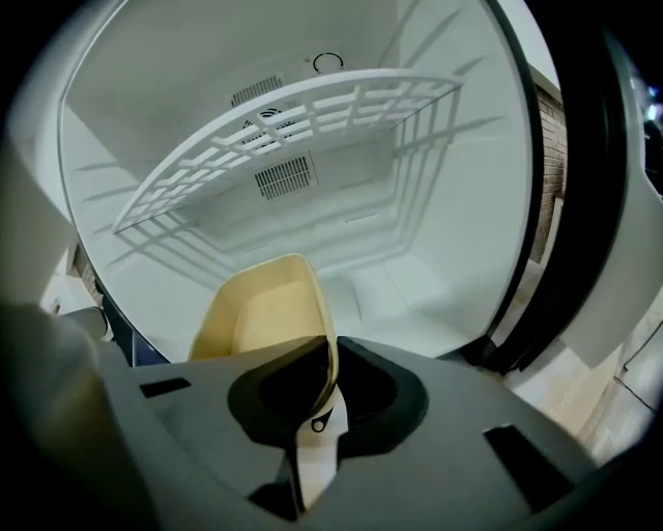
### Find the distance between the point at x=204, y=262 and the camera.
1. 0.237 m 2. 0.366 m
1. 0.237 m

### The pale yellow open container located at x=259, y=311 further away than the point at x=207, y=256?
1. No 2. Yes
1. No

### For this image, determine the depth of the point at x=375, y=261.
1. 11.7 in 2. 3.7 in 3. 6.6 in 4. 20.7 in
1. 11.7 in

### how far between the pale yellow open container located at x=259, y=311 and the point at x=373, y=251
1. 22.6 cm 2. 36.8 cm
1. 22.6 cm

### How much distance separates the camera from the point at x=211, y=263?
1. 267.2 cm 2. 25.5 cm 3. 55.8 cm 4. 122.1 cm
2. 25.5 cm

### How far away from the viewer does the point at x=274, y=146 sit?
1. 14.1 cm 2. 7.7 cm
1. 14.1 cm

